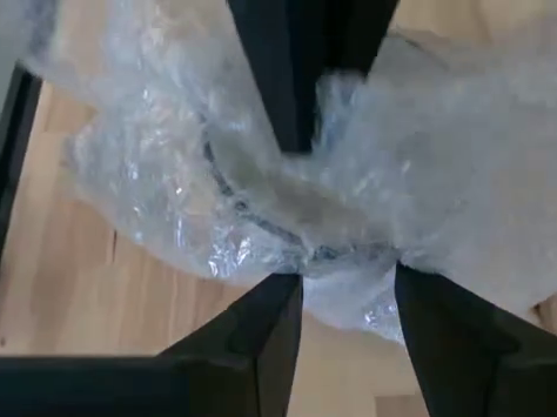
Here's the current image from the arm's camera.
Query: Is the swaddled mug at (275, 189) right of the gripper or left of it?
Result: left
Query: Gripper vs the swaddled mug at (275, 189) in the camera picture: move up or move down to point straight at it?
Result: up
